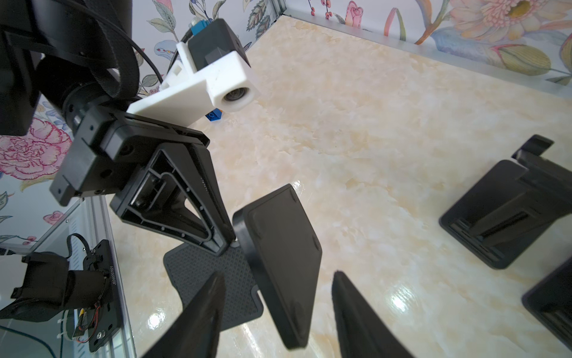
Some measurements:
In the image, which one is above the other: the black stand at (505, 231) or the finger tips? The black stand at (505, 231)
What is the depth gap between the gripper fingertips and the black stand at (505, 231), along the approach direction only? 92 mm
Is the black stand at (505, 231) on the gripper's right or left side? Right
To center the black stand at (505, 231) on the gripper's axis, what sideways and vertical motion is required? 224 mm to the right, then 51 mm down
